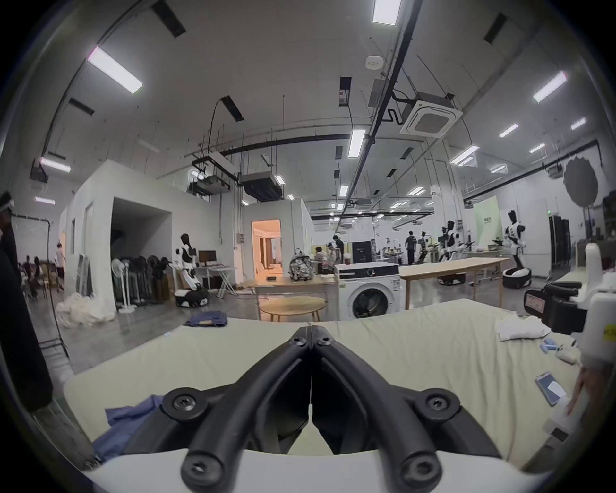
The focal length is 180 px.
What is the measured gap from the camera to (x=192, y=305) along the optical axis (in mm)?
3230

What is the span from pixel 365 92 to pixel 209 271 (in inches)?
280.81

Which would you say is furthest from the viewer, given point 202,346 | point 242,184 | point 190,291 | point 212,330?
point 242,184

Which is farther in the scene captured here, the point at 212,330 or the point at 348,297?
the point at 348,297

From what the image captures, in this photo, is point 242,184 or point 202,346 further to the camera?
point 242,184

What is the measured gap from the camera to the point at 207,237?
5.734m

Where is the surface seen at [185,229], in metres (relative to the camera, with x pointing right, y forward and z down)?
(-3.706, 4.729, -0.530)

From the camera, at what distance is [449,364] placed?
1.631 feet

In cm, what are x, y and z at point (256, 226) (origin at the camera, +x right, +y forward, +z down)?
(-211.2, 717.4, -82.6)

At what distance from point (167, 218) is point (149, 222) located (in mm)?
909

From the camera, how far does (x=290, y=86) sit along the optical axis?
3.526 meters

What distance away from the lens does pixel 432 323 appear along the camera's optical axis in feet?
3.025

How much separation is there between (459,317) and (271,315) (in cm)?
164.5

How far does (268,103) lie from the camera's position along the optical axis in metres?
4.113

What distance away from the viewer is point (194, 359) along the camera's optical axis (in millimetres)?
650

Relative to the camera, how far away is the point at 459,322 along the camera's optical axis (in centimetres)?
81.1

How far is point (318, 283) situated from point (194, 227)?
5.162 meters

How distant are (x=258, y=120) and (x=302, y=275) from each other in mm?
5454

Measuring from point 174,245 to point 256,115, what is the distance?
455.6 centimetres

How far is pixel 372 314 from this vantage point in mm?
1586

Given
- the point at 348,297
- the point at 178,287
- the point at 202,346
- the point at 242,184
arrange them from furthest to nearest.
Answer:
the point at 242,184, the point at 178,287, the point at 348,297, the point at 202,346

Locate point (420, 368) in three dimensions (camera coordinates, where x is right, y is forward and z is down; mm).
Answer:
(452, 540, 489)

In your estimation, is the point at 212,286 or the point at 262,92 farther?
the point at 212,286
